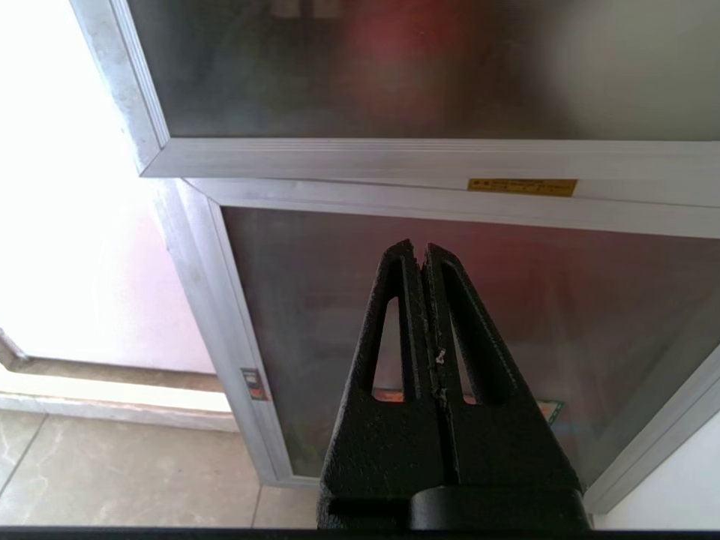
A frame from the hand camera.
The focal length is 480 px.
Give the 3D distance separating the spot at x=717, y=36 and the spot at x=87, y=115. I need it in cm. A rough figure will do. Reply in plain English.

The spot at x=717, y=36 and the spot at x=87, y=115 sit about 71 centimetres from each other.

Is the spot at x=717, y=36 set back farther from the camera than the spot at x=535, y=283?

No.

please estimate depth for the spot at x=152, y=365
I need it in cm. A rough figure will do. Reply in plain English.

Judging by eye, the spot at x=152, y=365 is 113 centimetres from the camera.

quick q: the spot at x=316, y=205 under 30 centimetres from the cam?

No.

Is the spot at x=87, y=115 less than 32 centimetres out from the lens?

No.

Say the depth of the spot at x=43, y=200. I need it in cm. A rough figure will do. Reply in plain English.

From the viewpoint of this photo, the spot at x=43, y=200 is 79 centimetres away.

